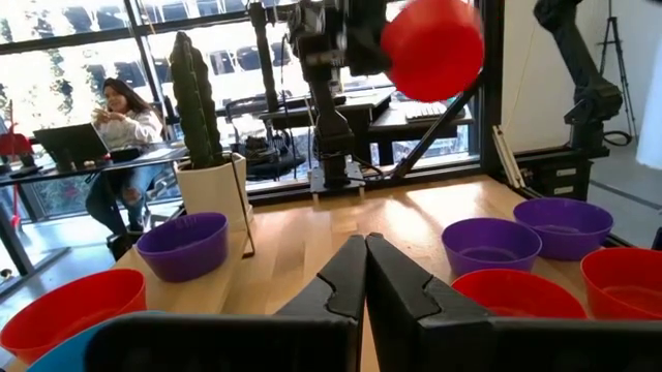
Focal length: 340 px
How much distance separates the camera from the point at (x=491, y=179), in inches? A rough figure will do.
Approximately 31 in
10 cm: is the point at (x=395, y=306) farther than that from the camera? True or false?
False
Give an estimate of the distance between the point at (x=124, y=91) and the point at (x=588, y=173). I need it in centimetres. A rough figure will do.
Approximately 282 cm
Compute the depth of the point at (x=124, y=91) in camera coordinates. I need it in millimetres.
Approximately 2466 mm
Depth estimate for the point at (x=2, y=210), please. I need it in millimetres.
Approximately 2355 mm
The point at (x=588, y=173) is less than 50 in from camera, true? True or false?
True
